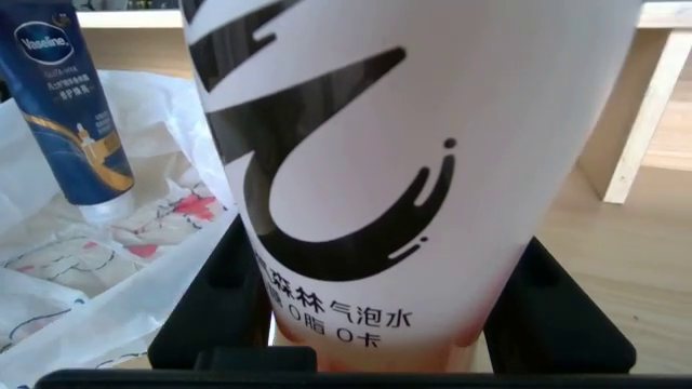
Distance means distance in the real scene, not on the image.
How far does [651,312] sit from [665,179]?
242 mm

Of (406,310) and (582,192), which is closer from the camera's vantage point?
(406,310)

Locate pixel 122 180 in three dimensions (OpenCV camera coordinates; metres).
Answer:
(-0.210, -0.015, 0.338)

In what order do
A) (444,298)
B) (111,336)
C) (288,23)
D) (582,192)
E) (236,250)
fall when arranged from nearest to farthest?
(288,23)
(444,298)
(236,250)
(111,336)
(582,192)

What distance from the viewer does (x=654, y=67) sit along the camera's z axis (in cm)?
29.8

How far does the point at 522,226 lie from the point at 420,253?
19 mm

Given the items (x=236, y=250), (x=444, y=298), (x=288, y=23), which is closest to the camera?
(x=288, y=23)

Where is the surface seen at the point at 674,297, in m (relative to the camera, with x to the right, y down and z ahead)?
(0.241, 0.074, 0.261)

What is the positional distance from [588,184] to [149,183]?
475 mm

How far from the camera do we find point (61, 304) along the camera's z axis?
241 millimetres

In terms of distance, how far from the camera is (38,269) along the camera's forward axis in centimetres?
28.0

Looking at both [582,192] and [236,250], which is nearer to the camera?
[236,250]

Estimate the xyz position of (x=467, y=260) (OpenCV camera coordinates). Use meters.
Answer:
(0.022, 0.011, 0.063)

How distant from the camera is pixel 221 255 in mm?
87

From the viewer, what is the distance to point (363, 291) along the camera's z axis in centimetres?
6.7

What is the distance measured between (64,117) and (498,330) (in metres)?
0.344

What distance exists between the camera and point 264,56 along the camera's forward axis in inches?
1.89

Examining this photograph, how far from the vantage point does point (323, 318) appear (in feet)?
0.241

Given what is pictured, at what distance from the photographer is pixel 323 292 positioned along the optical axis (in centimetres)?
6.9

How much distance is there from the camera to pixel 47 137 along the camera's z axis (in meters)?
0.285

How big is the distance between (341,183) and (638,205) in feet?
1.437

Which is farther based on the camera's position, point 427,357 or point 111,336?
point 111,336

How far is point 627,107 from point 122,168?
1.567ft
